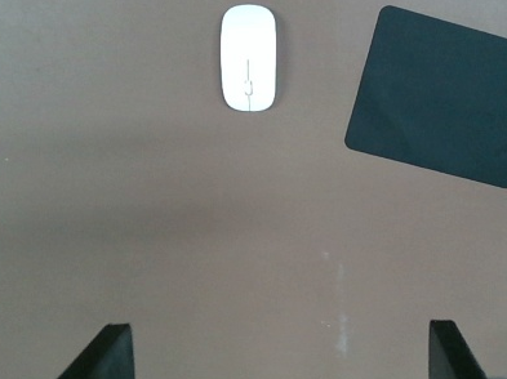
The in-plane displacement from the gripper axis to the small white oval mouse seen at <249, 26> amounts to 0.059 m left and 0.152 m up.
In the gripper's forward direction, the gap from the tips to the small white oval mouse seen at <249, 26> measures 0.375 m.
